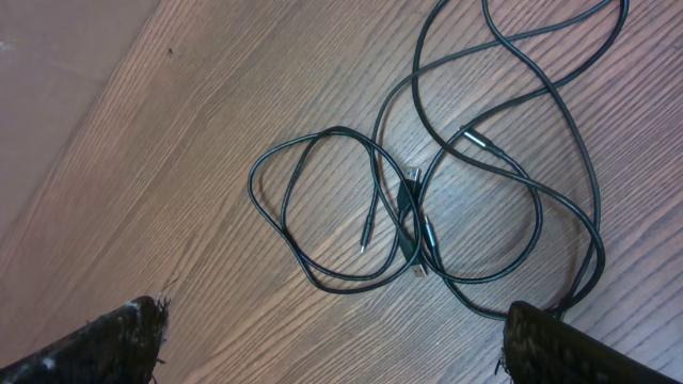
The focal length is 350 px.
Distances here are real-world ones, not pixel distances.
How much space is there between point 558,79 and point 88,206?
583 millimetres

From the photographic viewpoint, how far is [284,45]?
37.5 cm

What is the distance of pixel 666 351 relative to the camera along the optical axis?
0.259m

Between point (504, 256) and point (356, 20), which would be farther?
point (356, 20)

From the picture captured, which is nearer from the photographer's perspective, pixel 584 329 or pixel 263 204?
pixel 584 329

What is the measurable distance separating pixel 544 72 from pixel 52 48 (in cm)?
52.6

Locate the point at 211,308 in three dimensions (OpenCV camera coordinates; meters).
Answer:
(-0.149, 0.139, 0.405)

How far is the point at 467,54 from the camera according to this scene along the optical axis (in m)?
0.310

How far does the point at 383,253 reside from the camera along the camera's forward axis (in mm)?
335

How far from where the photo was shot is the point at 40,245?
52.1cm

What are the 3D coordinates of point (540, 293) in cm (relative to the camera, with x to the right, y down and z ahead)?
(16.9, 8.7, 28.8)

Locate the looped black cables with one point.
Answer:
(413, 218)

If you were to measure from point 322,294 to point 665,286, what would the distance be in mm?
282

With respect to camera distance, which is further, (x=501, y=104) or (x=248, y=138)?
(x=248, y=138)

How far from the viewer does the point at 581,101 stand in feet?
0.917

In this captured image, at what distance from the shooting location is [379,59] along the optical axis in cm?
33.8

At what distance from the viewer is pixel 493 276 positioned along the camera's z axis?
0.297m

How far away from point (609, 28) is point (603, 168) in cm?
11.1
